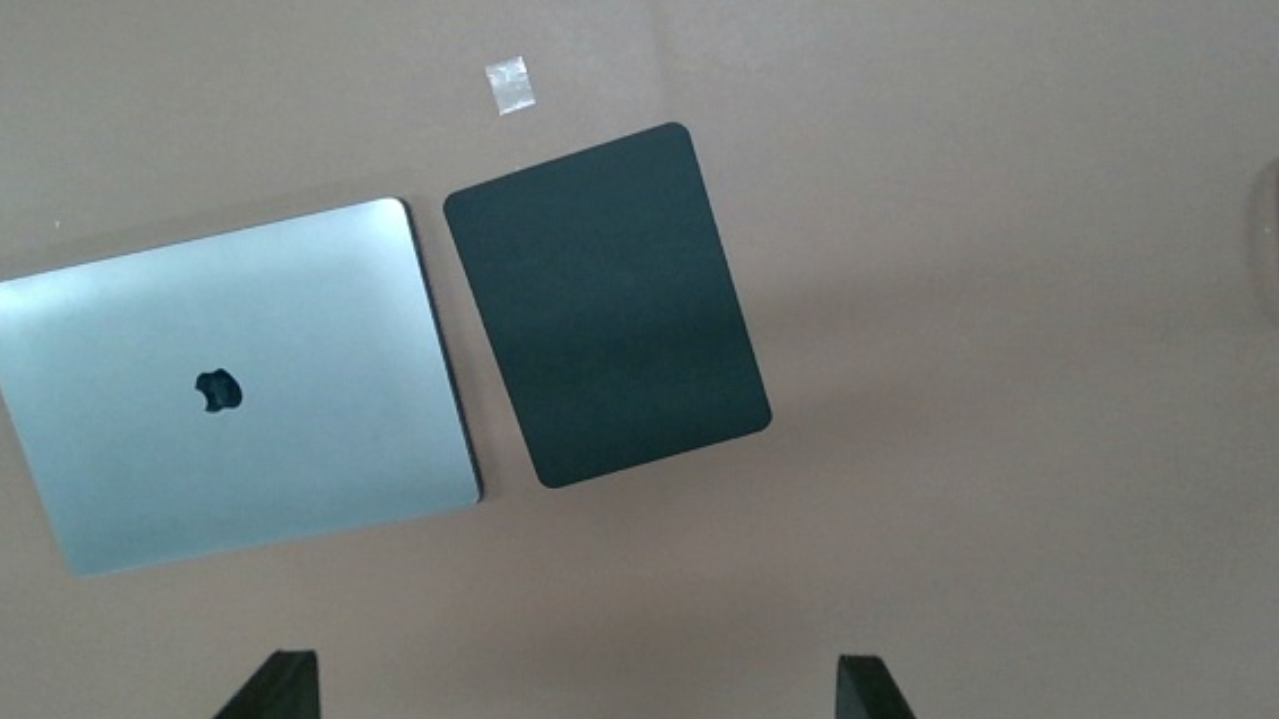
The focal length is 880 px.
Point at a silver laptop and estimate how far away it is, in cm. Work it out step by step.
Pixel: (233, 390)
Edge pixels: (191, 243), (257, 543)
Apparent span = √((257 − 191)² + (543 − 243)²) = 307 px
Actual span ≈ 20.9 cm
Distance from the camera = focal length × actual span / apparent span = 880 × 20.9 / 307 = 59.9 cm
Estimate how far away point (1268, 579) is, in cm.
58.8
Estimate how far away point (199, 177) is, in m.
0.561
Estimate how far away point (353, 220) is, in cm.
55.2
